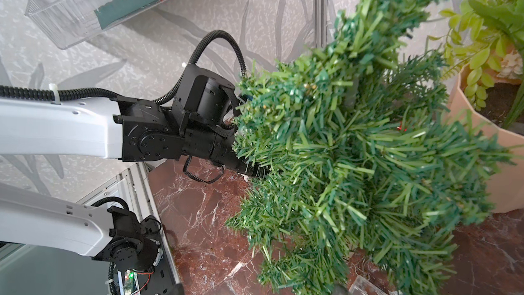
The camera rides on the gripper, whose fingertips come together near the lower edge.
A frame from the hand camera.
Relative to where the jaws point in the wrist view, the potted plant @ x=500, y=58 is 3.7 in up.
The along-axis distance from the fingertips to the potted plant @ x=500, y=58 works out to 9.9 in.
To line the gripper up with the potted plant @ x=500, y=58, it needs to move 12.7 in to the right.
